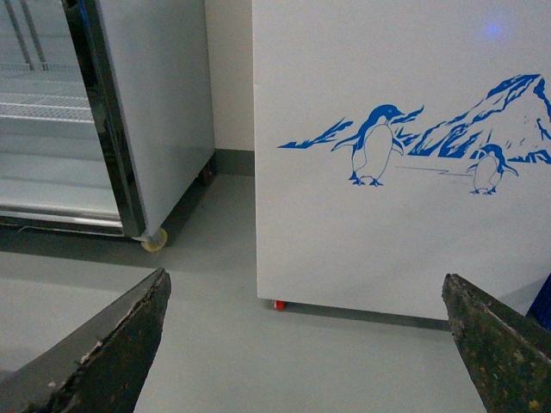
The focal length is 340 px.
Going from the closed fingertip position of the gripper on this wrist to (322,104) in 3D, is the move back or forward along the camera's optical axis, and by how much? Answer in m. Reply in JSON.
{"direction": "forward", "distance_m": 0.377}

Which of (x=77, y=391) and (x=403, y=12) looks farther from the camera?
(x=403, y=12)

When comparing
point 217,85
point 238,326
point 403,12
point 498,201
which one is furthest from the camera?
point 217,85

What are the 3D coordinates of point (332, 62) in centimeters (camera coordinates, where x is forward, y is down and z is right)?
(45.0, -19.6, 7.6)

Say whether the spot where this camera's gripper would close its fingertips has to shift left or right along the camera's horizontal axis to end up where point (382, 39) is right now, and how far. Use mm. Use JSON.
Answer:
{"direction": "right", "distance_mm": 126}

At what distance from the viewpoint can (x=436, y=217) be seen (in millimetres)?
538

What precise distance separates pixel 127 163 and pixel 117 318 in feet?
2.23

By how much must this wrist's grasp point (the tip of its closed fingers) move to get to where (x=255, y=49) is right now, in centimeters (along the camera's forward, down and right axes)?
(35.7, -23.9, -3.5)

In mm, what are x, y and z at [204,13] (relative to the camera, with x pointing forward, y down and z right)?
(990, -576, -204)

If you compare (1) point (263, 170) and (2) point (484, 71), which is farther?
(1) point (263, 170)

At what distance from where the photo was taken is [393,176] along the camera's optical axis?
0.52 m

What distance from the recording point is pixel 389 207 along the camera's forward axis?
543 millimetres

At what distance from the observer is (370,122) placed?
0.48 meters

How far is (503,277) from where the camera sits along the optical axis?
576 millimetres

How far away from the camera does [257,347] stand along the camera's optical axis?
0.70 metres

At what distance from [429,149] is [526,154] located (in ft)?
0.42

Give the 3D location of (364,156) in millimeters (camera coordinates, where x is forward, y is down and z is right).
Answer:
(506, -82, 132)

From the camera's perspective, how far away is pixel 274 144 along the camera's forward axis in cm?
52.0

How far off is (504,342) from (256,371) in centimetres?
65.2

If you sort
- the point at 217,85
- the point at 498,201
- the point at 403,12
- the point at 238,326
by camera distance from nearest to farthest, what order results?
the point at 403,12 < the point at 498,201 < the point at 238,326 < the point at 217,85

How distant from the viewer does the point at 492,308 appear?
8.2cm

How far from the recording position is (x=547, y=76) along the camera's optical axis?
416 millimetres

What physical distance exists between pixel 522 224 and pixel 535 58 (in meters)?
0.24

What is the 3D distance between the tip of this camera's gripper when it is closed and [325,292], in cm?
57.5

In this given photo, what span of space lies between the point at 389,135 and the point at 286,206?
0.644 ft

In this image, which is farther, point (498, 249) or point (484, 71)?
point (498, 249)
